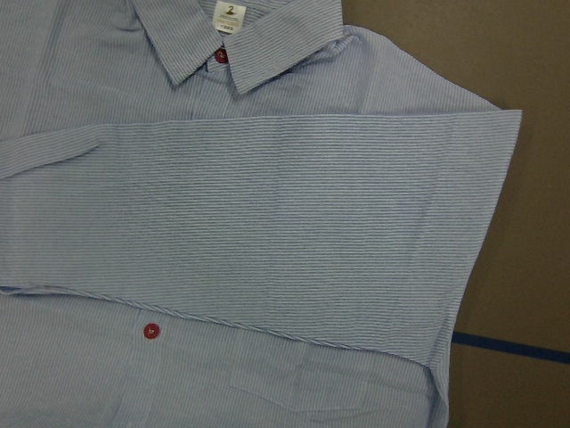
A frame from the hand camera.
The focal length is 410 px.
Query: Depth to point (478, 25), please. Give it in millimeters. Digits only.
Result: 378
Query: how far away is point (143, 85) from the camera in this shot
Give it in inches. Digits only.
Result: 14.2
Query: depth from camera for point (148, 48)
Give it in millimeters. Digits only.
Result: 360
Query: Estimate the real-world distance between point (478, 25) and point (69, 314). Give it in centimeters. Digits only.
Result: 44.8
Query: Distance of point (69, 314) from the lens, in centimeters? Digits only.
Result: 35.7
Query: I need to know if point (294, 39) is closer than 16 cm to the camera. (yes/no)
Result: No
